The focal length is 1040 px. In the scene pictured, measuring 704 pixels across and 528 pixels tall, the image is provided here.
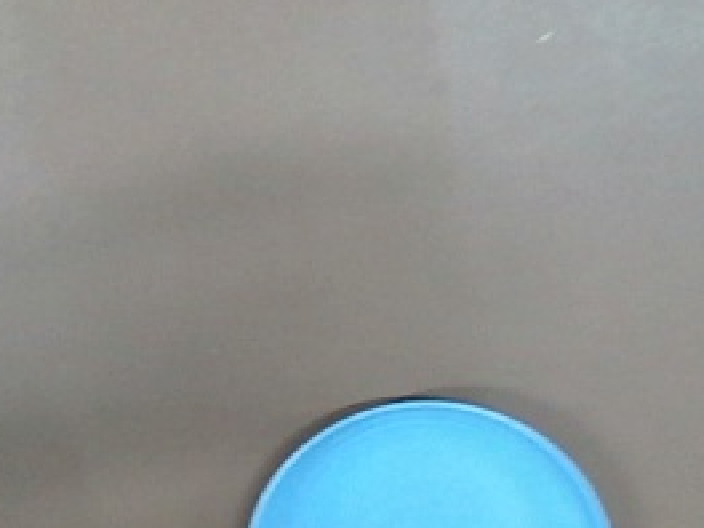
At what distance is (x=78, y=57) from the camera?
1.774 feet

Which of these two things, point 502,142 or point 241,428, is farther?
point 241,428

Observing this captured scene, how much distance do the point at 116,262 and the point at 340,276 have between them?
4.75 inches

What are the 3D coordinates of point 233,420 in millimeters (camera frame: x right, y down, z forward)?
(-66, 87, 566)

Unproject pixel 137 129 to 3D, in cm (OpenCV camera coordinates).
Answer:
(-11.1, -6.9, 54.4)

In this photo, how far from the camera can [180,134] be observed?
0.543 meters

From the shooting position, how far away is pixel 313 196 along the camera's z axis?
54.3 centimetres

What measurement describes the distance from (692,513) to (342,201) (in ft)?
0.836

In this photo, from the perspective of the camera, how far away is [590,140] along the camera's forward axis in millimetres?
526

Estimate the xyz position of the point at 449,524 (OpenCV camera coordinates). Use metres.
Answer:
(0.053, 0.143, 0.557)

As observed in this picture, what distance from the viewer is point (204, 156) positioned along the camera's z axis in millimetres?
544

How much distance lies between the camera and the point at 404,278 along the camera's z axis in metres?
0.545

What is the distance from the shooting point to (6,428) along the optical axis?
57.9 cm

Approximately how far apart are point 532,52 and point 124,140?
0.212 metres

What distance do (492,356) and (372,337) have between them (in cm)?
6.5

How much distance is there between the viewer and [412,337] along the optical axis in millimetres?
550

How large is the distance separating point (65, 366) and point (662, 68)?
351 mm

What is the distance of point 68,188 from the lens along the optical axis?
552 mm

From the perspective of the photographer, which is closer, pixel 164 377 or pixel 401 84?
pixel 401 84

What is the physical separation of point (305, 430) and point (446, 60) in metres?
0.209
